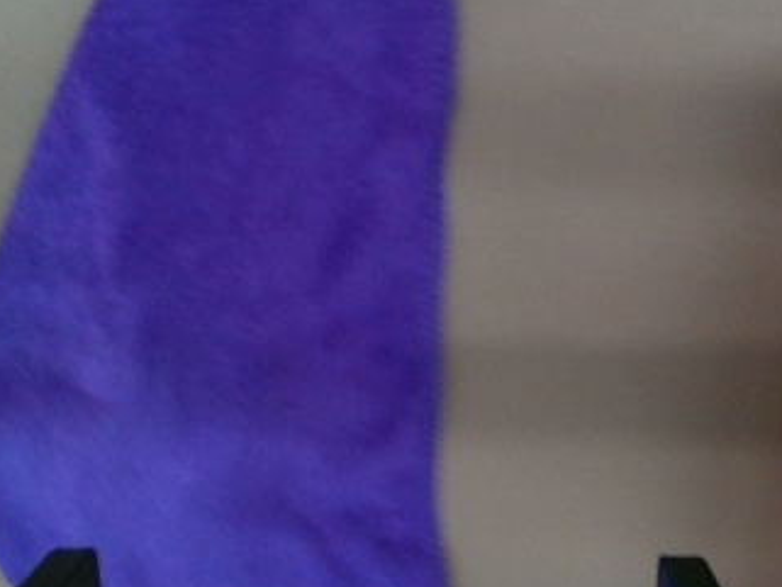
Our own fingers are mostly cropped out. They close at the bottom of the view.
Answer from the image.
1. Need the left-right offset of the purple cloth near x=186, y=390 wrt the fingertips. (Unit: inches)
2.9 left
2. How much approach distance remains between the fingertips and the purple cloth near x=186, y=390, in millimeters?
142
